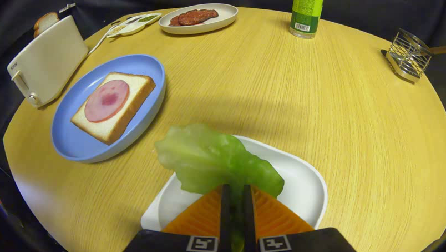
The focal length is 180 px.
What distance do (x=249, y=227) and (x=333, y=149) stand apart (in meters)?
0.141

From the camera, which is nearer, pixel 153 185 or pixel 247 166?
pixel 247 166

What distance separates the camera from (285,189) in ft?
0.502

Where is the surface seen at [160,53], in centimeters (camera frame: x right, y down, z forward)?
(-12.3, -15.8, 31.2)

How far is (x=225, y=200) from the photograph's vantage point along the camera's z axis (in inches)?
4.65

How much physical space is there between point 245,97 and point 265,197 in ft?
0.479

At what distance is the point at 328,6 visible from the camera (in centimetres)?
39.1

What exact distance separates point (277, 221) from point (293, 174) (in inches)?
3.11

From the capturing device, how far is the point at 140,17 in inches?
18.18

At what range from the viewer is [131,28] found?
0.397 meters

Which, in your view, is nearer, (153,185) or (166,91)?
(153,185)

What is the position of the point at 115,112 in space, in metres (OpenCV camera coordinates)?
(-0.133, -0.017, 0.197)

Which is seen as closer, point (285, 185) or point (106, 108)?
point (285, 185)

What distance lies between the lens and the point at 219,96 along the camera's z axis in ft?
0.757

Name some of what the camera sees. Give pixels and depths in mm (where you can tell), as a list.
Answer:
- blue plate [74, 144]
- green bottle [307, 1]: 232 mm
- round wooden table [351, 105]: 204 mm
- white toaster [46, 60]
- pale green lettuce leaf [212, 160]: 149 mm
- white tray [310, 185]: 148 mm

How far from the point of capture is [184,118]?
21.4cm

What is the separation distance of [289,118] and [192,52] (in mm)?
219

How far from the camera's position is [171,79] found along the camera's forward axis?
0.858ft
